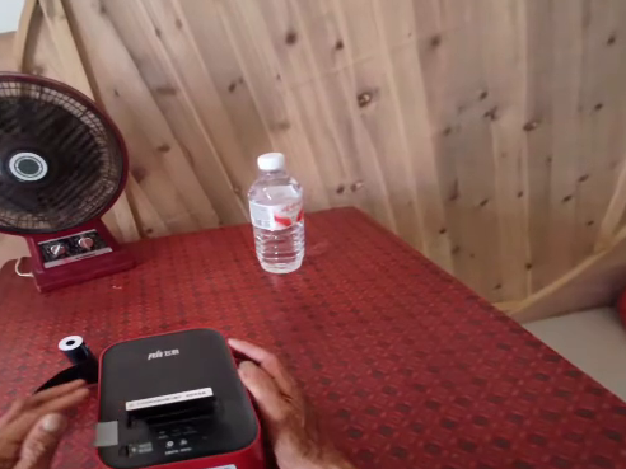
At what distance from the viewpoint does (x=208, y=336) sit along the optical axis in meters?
0.36

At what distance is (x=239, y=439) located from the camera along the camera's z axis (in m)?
0.26

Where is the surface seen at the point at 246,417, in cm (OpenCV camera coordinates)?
(-4.5, 17.8, 28.1)

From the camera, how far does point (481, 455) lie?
0.38 metres

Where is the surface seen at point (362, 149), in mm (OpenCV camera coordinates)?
(88, -247, 1056)

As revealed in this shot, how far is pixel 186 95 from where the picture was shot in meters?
0.82

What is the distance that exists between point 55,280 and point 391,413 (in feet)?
1.90

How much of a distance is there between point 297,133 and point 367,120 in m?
0.16

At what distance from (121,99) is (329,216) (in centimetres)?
50.0

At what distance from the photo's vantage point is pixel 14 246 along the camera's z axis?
0.85 metres

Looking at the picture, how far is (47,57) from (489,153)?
1.05 m

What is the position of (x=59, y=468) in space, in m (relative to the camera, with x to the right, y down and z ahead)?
(-0.235, 0.299, 0.304)

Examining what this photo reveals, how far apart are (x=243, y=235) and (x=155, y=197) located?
263 mm

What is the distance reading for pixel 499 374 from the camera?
478 mm

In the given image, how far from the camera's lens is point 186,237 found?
31.38 inches

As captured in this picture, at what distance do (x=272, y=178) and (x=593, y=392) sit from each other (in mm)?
443

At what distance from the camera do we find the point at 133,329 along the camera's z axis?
0.51 meters

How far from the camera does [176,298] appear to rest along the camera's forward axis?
584 millimetres
